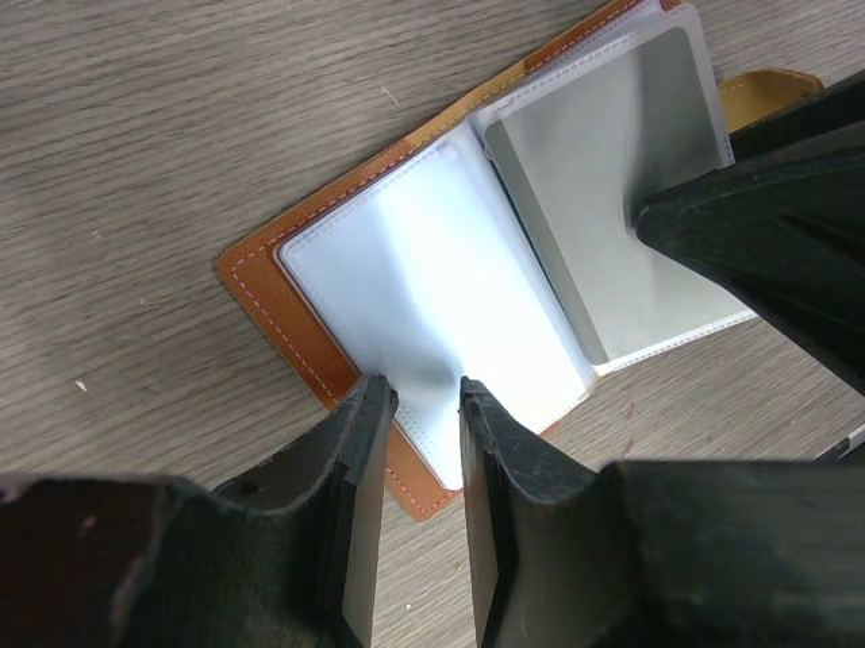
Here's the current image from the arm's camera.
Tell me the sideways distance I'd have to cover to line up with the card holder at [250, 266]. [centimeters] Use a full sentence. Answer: The lateral offset of the card holder at [250, 266] from the gripper fingertips is 4.2 centimeters left.
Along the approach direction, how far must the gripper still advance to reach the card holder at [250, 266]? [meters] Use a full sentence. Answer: The approach depth from the fingertips to the card holder at [250, 266] is about 0.014 meters.
